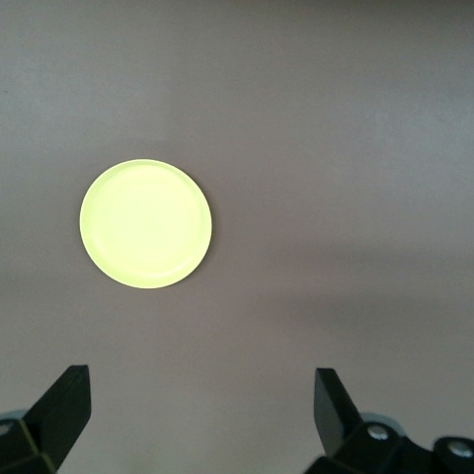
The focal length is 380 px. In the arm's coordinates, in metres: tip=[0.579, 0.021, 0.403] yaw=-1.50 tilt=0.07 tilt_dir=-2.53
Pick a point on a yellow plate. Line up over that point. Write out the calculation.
Yellow plate: at (144, 212)
Going straight down, the gripper lands at: (212, 232)
Gap right in the picture ≈ -0.096 m
Gap up in the picture ≈ 0.030 m
Picture right, in the arm's axes = (cos(yaw), sin(yaw)) = (cos(-1.50), sin(-1.50)) = (0.071, -0.997)
Picture up, in the arm's axes = (-sin(yaw), cos(yaw)) = (0.997, 0.071)
Move = gap right * picture right + gap up * picture up = -0.096 * (0.071, -0.997) + 0.030 * (0.997, 0.071) = (0.023, 0.098) m
New position = tip + move = (0.579, 0.021) + (0.023, 0.098) = (0.602, 0.119) m
Length of the move = sqrt(0.023^2 + 0.098^2) = 0.101 m
Lined up to begin with (within 0.02 m)? 0.101 >= 0.02, so no
